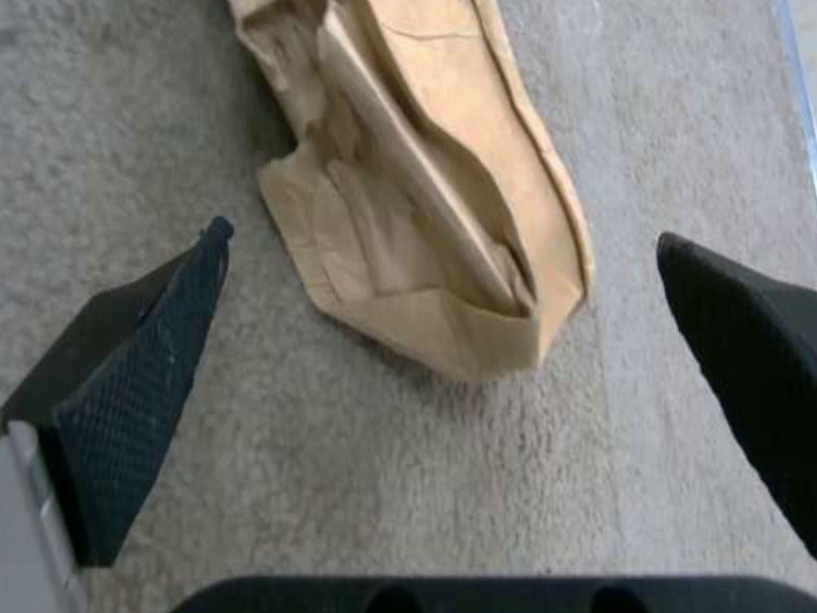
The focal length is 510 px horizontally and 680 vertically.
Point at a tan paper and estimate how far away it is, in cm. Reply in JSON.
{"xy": [426, 209], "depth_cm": 12.6}
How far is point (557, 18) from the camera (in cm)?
26.8
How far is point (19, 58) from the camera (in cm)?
11.7
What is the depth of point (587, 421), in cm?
22.7
